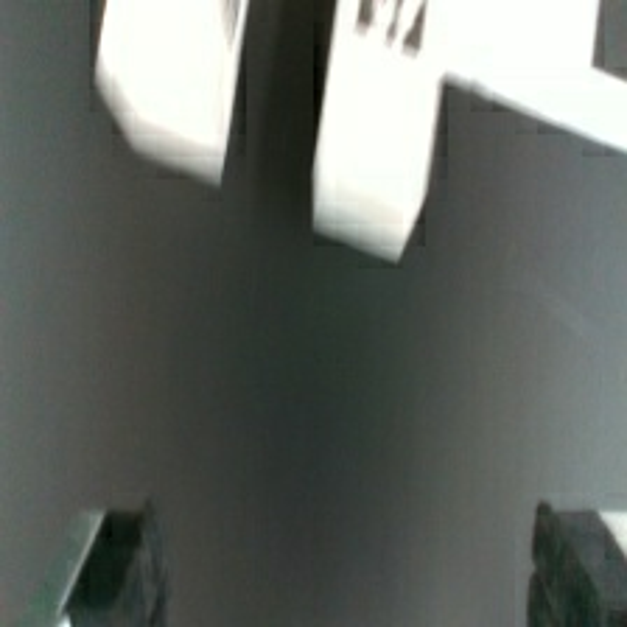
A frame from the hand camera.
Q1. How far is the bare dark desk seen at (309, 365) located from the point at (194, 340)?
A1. 4.4 centimeters.

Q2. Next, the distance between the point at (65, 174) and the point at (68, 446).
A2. 6.1 centimeters.

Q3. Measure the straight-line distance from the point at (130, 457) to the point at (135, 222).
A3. 5.1 centimeters.

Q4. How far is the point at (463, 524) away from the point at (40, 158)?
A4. 18.3 centimeters.

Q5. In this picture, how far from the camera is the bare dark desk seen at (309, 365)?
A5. 16.7 centimeters.

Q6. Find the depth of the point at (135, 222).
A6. 17.4 centimeters.

